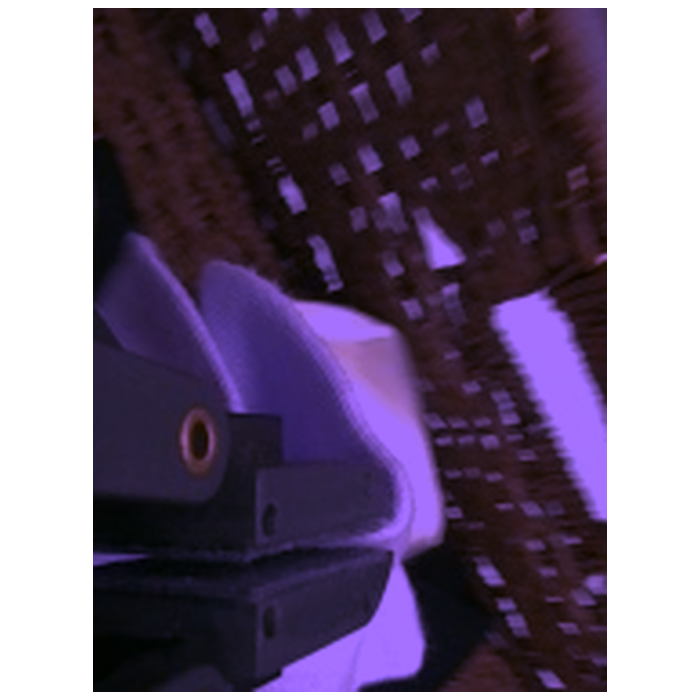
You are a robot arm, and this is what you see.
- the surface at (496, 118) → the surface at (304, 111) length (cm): 5.8
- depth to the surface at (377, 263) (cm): 23.0
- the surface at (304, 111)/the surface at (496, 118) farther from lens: surface at (304, 111)
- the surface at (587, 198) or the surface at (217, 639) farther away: surface at (587, 198)
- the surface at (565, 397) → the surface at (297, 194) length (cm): 9.9
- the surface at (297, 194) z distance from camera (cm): 24.2
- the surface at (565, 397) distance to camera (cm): 21.7
